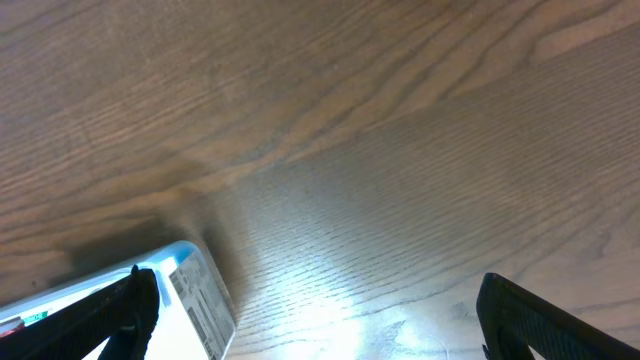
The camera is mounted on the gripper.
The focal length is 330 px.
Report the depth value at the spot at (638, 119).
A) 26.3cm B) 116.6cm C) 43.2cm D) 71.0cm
A)
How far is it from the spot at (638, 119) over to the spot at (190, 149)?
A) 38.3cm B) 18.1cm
A)
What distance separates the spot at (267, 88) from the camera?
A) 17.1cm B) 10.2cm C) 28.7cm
C)
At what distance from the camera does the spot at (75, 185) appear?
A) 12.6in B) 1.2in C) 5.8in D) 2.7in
A)
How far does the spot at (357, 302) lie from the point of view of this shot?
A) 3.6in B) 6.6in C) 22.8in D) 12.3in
D)
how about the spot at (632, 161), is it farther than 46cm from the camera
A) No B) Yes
A)
